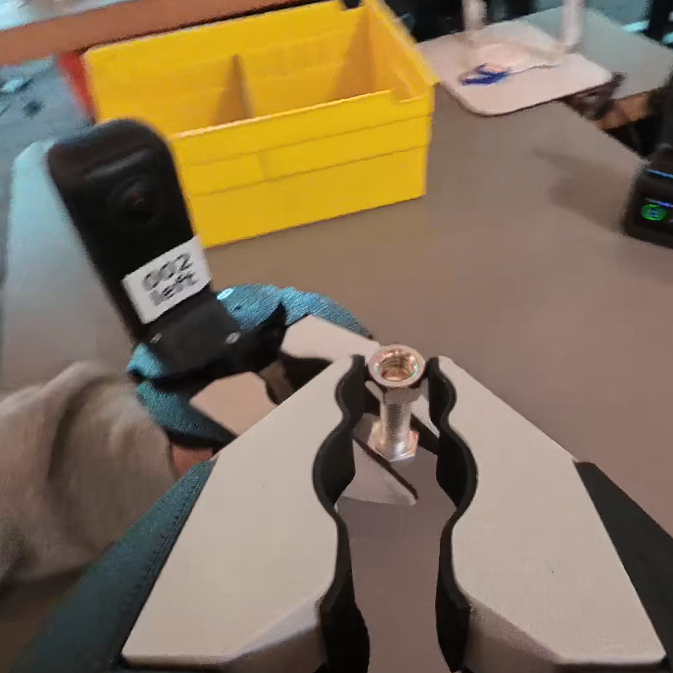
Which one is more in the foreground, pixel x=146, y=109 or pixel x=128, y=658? pixel x=128, y=658
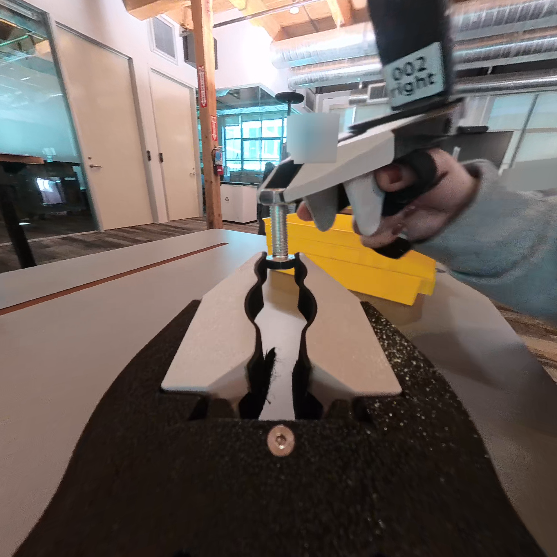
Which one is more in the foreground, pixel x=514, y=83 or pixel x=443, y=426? pixel x=443, y=426
